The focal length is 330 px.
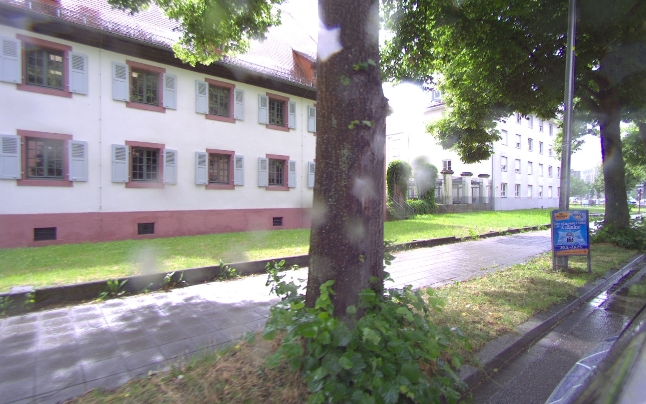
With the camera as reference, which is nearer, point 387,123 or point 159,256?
point 387,123

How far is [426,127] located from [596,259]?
27.9 feet

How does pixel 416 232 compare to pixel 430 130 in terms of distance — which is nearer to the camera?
pixel 416 232

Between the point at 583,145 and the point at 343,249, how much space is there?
17.7 meters

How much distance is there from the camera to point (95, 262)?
685cm

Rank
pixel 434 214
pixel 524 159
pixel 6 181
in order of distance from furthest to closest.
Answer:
pixel 524 159 > pixel 434 214 > pixel 6 181

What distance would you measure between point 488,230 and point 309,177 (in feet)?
29.7

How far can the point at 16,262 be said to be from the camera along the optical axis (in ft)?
22.9

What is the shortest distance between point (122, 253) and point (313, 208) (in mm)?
11386

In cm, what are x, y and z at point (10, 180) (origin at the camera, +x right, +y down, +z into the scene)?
(-985, -55, 1070)

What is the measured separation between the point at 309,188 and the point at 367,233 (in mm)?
6681

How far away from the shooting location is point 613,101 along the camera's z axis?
34.1ft

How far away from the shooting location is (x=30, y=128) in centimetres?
1098

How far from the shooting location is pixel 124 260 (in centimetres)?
705

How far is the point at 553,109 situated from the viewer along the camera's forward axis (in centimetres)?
1492

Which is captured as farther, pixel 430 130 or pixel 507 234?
pixel 430 130

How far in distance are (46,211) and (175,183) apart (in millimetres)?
4279

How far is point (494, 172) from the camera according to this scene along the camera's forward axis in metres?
33.7

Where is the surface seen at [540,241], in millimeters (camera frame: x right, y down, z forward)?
(7383, 1388, 11092)

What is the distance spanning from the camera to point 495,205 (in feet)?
110

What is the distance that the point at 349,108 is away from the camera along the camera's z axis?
2585mm

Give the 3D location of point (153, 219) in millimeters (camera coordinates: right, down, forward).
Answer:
(-6583, 794, 13319)

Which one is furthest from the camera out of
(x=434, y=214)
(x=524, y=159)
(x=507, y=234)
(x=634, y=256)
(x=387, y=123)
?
(x=524, y=159)
